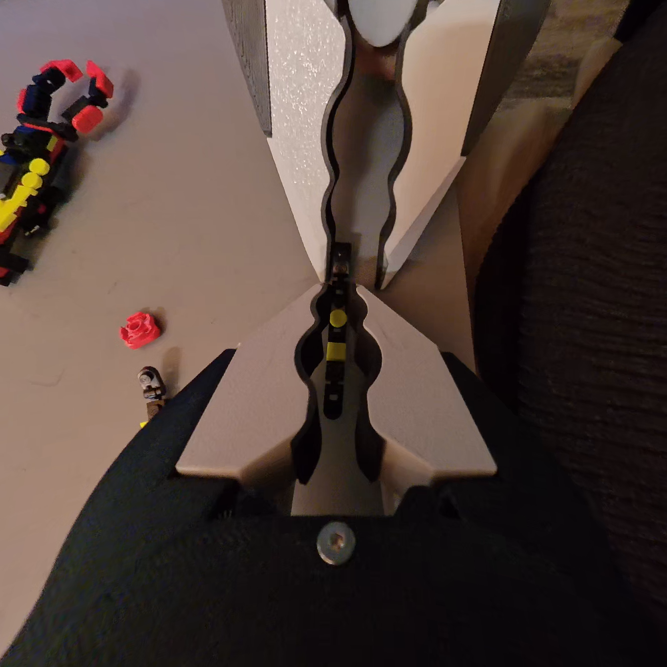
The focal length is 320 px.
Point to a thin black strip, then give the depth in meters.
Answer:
(336, 355), 0.136 meters

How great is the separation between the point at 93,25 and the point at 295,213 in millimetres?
207

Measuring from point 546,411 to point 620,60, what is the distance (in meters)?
0.158

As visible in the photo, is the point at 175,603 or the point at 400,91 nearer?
the point at 175,603

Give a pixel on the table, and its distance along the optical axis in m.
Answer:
(166, 188), 0.175 m

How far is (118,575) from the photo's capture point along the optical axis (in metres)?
0.052

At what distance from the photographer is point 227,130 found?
0.589 ft

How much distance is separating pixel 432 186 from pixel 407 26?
55 millimetres

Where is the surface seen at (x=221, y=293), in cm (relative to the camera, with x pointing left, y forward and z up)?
(5.6, 16.3, 2.0)

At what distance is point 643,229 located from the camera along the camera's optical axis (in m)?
0.108

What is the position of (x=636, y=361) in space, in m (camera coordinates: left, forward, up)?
(-0.099, 0.102, -0.009)

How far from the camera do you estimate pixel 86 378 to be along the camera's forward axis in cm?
15.9

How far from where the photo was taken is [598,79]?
14.1 centimetres

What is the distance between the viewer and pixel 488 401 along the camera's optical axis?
7.9cm

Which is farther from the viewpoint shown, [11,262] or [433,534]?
[11,262]

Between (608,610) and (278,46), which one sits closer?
(608,610)

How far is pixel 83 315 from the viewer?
0.541 feet

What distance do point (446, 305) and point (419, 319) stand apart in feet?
0.049

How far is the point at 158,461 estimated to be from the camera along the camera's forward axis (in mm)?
68
